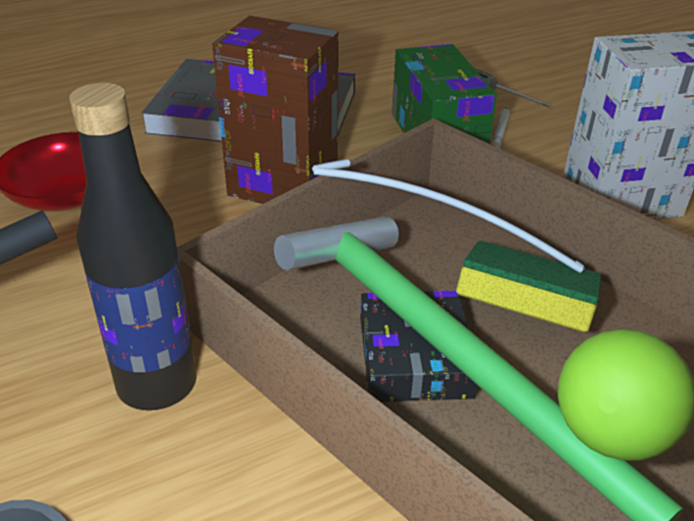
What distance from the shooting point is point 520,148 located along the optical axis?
0.84 metres

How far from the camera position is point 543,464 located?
510 millimetres

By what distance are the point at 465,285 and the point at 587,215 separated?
0.435ft

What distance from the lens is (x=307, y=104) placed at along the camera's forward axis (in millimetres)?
660

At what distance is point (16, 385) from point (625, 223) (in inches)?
19.19

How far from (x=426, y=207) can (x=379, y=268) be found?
0.18m

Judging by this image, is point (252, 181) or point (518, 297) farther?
point (252, 181)

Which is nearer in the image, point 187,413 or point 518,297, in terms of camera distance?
point 187,413

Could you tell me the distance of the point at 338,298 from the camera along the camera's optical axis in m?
0.64

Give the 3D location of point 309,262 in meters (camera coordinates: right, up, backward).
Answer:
(-0.029, -0.002, -0.589)

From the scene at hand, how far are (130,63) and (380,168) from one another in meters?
0.47

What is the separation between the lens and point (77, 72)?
0.97m

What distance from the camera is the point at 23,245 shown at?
0.51 meters

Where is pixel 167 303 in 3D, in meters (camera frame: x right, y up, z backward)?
(-0.117, -0.028, -0.495)

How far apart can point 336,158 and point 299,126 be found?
0.09 metres

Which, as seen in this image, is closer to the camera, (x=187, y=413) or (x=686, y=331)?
(x=187, y=413)

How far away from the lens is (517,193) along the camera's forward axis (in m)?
0.69

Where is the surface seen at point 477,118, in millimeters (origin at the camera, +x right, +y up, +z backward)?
(131, 143, -776)

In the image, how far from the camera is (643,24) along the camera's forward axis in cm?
112.0

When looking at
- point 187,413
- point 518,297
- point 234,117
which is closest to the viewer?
point 187,413

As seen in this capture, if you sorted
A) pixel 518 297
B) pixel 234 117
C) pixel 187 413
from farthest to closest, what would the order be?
pixel 234 117, pixel 518 297, pixel 187 413

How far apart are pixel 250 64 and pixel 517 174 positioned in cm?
25.2

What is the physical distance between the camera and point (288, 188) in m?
0.72
